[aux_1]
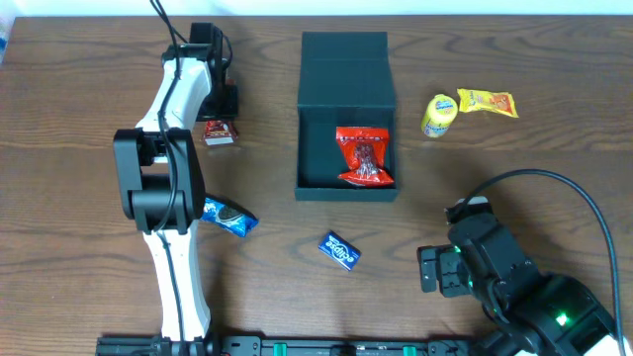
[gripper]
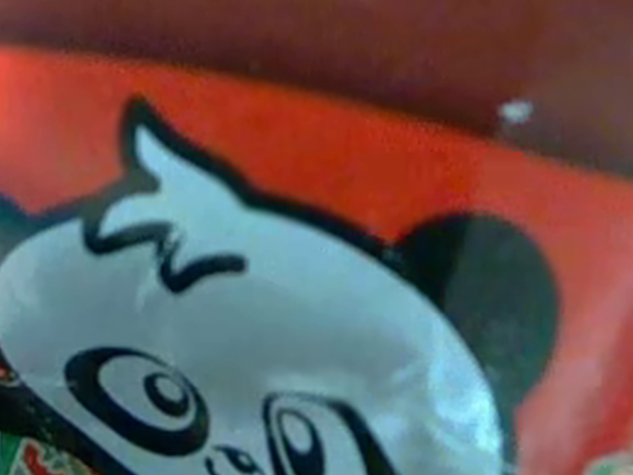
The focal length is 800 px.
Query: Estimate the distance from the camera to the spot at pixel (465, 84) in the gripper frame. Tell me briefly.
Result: Close to 9.5 cm.
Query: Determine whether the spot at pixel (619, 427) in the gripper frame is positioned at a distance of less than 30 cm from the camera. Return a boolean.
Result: True
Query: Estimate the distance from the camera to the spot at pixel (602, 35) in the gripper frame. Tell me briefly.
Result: Close to 9.5 cm.
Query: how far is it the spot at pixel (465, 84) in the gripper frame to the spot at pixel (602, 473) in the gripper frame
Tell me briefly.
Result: My estimate is 5.6 cm.
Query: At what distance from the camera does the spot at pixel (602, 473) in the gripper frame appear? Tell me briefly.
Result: Its depth is about 11.3 cm.
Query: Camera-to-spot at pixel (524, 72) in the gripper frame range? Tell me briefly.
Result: The depth is 9.6 cm.
